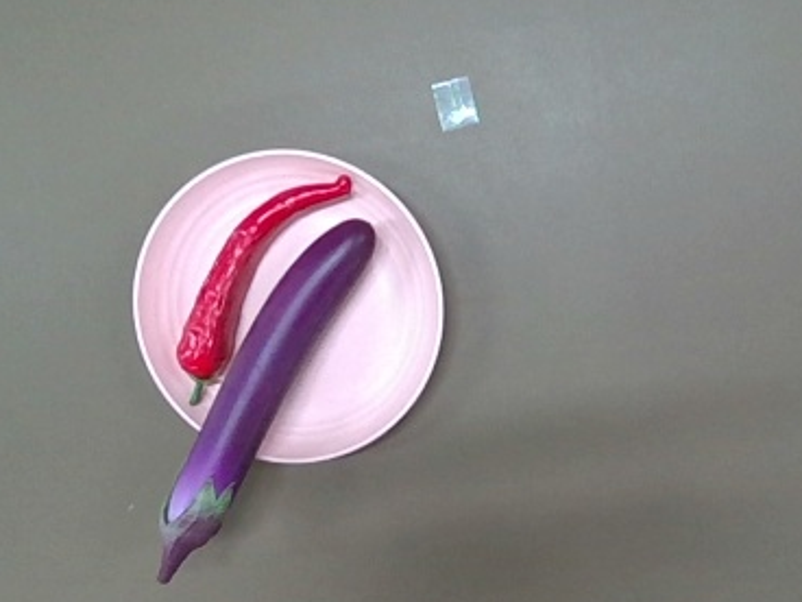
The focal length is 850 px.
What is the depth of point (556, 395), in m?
0.557
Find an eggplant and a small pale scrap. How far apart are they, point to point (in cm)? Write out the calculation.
Eggplant: at (319, 282), depth: about 51.2 cm
Small pale scrap: at (454, 97), depth: about 53.5 cm
Gap in the image plane: about 14.4 cm
Depth gap = 53.5 - 51.2 = 2.3 cm
Straight-line distance = sqrt(gap in the image plane^2 + depth gap^2) = sqrt(14.4^2 + 2.3^2) = 14.6 cm
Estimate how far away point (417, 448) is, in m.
0.566
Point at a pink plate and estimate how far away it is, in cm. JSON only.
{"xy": [362, 380], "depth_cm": 55.7}
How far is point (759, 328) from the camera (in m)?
0.546
